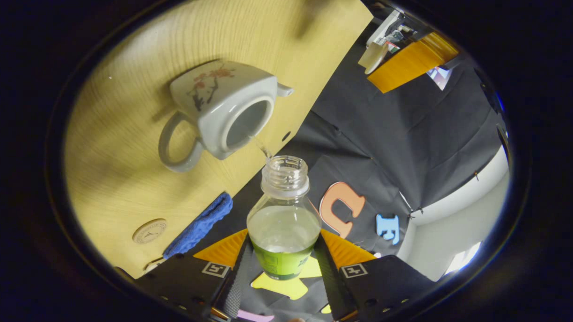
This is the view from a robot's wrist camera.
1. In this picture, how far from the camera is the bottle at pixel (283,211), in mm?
103
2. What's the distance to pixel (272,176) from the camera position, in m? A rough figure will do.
0.10
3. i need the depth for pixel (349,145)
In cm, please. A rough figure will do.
111
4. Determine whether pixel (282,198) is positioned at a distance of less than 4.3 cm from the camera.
No
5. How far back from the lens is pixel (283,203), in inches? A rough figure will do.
4
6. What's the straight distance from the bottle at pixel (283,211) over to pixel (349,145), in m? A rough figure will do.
1.14
